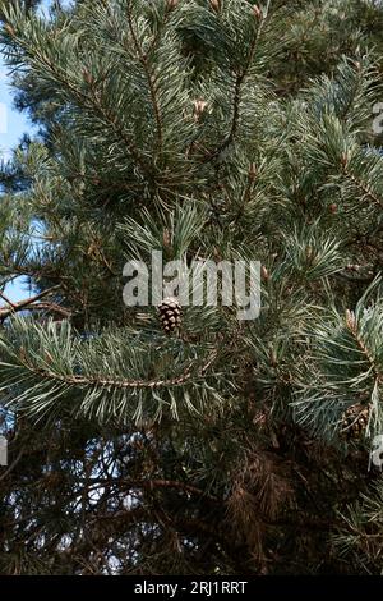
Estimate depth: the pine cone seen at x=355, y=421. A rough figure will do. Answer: 158 centimetres
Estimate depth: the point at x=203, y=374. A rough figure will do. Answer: 171 centimetres
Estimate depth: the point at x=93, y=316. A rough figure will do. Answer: 202 centimetres
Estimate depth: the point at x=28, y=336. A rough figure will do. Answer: 166 centimetres
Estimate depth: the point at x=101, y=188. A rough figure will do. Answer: 185 centimetres
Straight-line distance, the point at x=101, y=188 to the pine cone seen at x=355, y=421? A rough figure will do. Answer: 51 centimetres
